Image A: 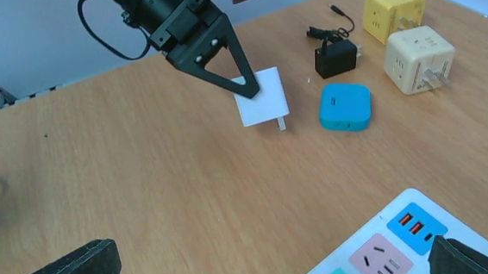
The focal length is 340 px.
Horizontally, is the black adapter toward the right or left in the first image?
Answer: Right.
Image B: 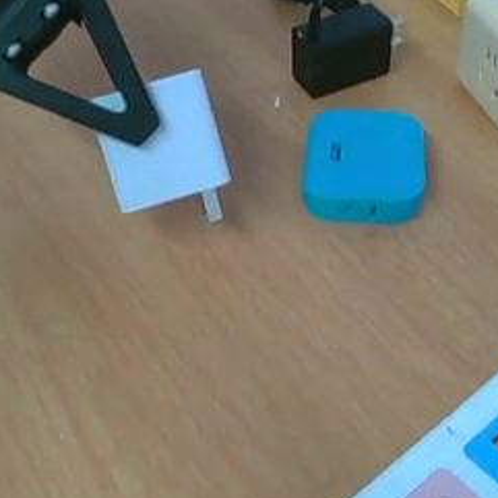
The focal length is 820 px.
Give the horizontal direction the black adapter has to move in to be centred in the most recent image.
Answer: Left.
